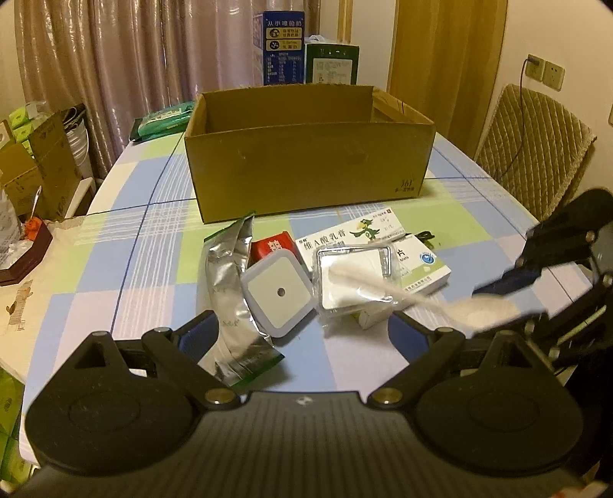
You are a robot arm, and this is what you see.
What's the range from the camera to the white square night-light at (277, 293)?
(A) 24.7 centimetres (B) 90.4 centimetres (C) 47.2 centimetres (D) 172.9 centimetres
A
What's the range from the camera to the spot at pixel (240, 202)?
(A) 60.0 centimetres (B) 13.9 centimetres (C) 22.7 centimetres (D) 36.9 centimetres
D
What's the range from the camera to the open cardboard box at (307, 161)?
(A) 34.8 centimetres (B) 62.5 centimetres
A
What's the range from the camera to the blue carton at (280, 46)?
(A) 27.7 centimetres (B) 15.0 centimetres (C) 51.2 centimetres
C
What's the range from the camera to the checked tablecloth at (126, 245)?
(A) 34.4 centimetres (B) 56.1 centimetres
A
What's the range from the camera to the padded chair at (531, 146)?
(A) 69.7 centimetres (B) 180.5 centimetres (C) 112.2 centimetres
A
